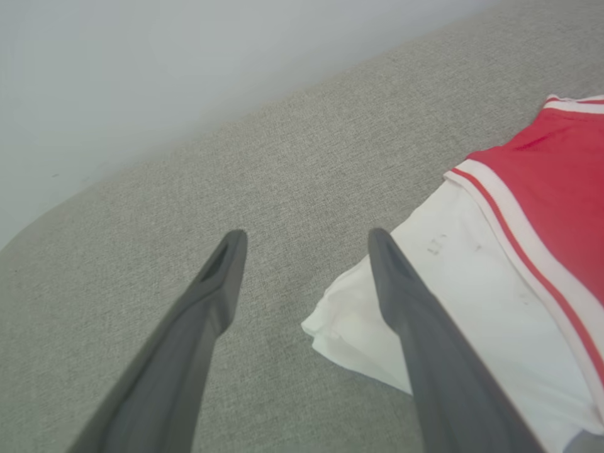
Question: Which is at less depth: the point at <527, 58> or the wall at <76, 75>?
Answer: point at <527, 58>

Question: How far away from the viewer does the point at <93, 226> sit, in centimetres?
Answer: 28

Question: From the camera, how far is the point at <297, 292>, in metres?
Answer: 0.19

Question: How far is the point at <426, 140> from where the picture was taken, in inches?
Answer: 8

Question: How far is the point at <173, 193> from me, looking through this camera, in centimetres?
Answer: 27

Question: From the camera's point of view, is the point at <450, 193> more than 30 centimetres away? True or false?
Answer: false

